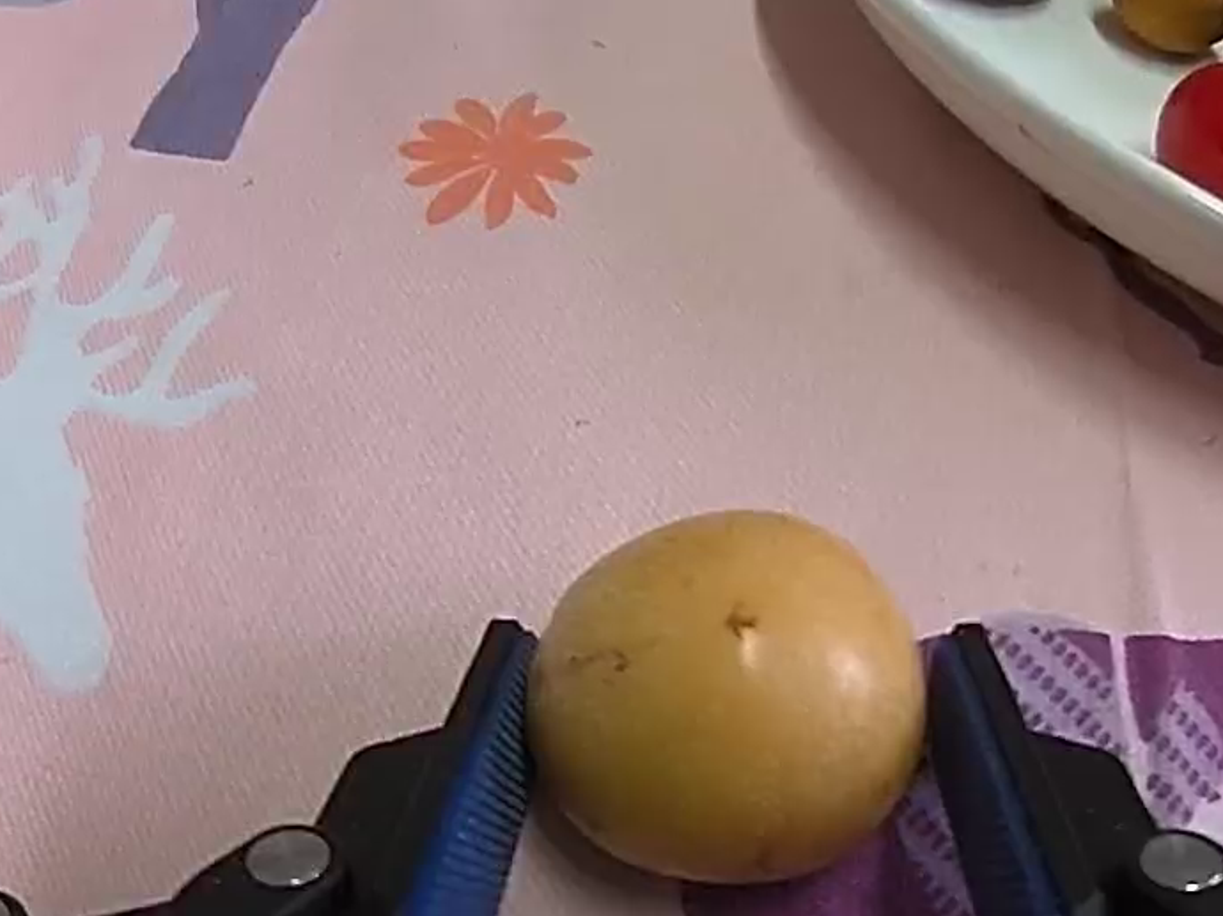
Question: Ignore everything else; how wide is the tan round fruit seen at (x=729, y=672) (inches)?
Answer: It measures about 1.5 inches.

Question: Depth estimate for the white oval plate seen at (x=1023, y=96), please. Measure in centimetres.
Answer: Roughly 14.9 centimetres from the viewpoint.

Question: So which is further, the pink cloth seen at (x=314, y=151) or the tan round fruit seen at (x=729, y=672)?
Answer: The pink cloth, by depth.

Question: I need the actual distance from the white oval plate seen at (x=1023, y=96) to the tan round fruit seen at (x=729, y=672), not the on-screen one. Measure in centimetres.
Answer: Roughly 9.5 centimetres in a straight line.

